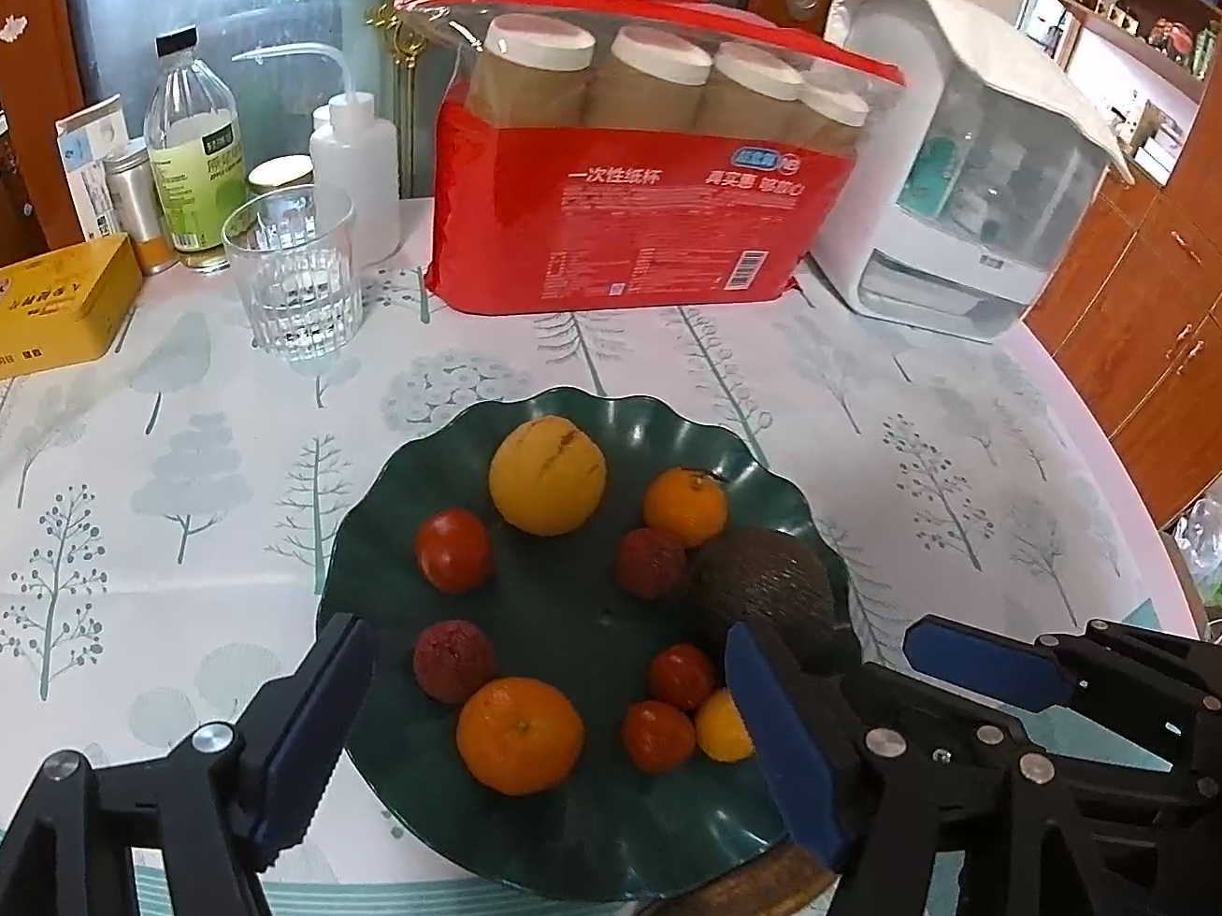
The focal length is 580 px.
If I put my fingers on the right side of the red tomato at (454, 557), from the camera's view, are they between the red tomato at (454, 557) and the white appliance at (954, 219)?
Yes.
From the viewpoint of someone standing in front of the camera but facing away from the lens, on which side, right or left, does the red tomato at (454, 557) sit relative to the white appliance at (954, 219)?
Left.
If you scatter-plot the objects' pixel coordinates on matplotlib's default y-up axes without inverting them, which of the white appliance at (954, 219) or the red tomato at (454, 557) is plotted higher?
The red tomato.
